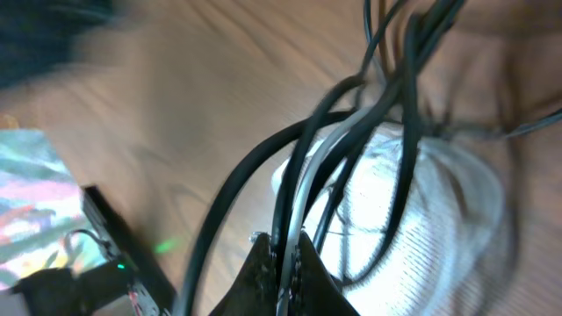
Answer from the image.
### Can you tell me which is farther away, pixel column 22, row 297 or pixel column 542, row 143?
pixel column 22, row 297

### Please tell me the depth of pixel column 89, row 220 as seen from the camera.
about 56.0 cm

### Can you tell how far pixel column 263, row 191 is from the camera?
about 28.8 cm

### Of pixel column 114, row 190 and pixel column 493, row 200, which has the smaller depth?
pixel column 493, row 200

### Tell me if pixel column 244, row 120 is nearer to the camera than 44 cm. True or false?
true

